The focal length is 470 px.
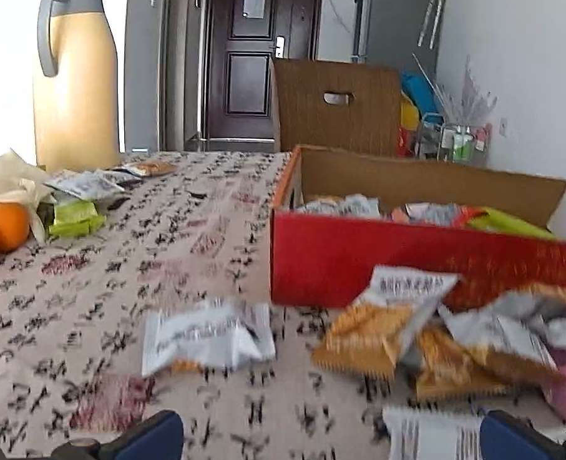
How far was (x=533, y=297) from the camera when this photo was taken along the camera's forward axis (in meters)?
0.244

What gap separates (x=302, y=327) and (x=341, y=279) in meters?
0.042

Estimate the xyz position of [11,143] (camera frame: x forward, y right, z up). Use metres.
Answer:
(2.706, -1.810, 0.630)

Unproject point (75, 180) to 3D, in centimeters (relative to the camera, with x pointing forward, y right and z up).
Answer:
(48.4, -23.1, 6.1)

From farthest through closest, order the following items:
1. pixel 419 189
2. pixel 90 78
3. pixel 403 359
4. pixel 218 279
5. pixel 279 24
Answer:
1. pixel 279 24
2. pixel 90 78
3. pixel 419 189
4. pixel 218 279
5. pixel 403 359

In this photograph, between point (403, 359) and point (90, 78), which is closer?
point (403, 359)

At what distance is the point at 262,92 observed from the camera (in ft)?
15.581

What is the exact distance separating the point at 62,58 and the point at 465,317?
0.615 m

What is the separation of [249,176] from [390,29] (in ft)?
8.950

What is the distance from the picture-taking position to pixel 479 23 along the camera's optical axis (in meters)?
2.205

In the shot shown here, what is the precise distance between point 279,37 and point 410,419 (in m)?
4.858

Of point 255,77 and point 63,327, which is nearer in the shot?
point 63,327

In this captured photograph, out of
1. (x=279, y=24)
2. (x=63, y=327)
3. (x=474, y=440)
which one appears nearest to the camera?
(x=474, y=440)

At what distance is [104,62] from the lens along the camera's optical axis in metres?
0.629

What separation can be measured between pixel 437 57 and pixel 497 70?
3.430 ft

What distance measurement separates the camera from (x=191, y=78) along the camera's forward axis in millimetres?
4249

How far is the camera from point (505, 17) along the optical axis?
1886mm

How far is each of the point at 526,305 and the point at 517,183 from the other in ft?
0.936

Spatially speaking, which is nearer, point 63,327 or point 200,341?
point 200,341

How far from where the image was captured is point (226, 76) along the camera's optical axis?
4.687m

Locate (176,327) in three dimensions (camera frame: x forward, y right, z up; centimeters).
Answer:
(25.3, -6.0, -5.3)

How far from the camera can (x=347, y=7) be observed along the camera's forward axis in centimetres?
440.4

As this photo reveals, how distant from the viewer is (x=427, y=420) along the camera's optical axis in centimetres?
20.1
